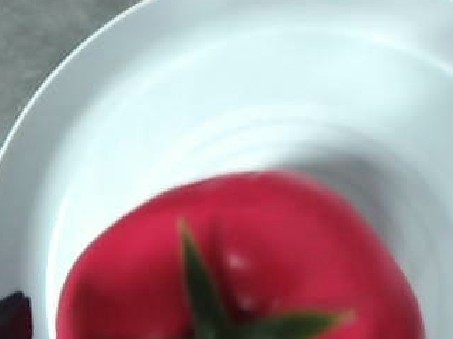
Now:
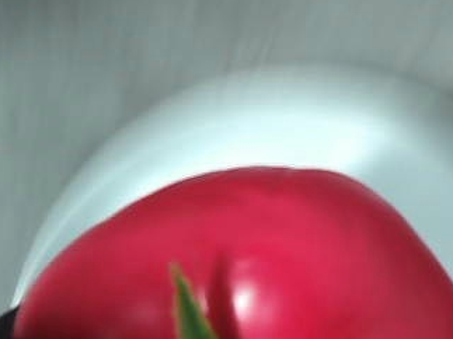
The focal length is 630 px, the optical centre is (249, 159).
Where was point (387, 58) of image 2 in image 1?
out of view
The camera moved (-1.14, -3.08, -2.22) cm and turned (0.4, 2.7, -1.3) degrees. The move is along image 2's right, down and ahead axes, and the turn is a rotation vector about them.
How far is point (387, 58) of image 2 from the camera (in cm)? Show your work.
Same point in image 1: out of view, so can't triangulate
Estimated depth ≈ 21.1 cm
